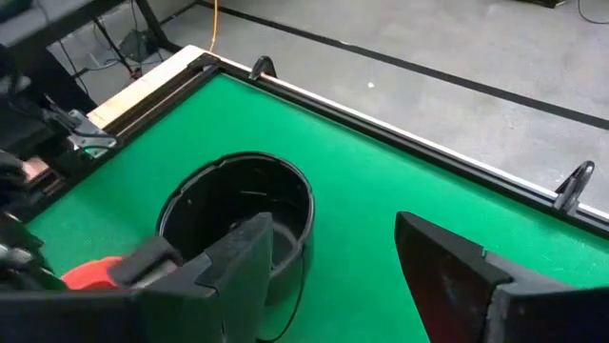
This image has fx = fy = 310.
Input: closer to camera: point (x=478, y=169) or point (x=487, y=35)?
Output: point (x=478, y=169)
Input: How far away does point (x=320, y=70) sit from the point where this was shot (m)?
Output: 2.14 m
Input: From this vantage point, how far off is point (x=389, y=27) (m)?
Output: 2.35 m
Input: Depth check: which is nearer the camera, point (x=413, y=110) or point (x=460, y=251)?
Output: point (x=460, y=251)
